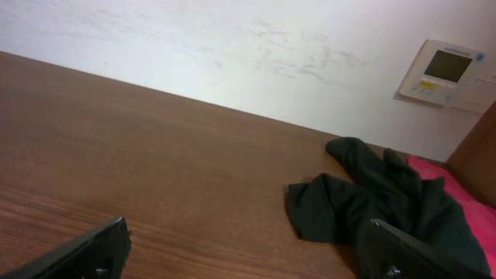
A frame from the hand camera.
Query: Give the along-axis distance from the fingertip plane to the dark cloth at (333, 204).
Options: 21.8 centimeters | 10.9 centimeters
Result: 21.8 centimeters
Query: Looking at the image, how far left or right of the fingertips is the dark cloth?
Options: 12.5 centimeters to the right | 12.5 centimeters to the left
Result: 12.5 centimeters to the right
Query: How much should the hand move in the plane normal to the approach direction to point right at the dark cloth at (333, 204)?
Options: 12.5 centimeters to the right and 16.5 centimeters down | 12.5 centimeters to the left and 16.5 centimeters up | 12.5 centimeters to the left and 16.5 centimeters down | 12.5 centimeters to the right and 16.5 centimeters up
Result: 12.5 centimeters to the right and 16.5 centimeters down
